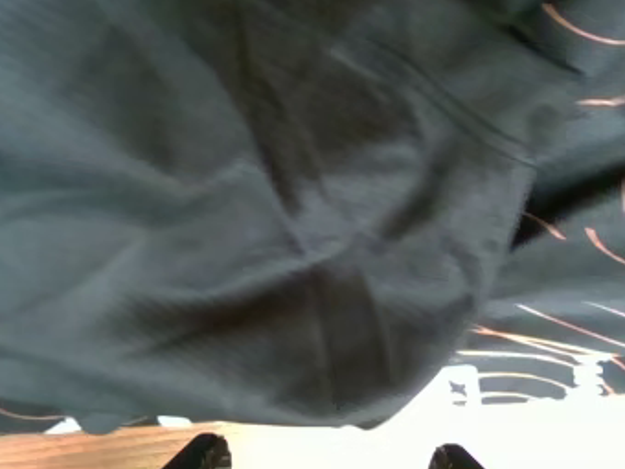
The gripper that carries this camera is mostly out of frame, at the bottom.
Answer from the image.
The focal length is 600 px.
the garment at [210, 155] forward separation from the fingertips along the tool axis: 0.07 m
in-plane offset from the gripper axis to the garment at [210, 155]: 0.03 m to the left, 0.03 m up
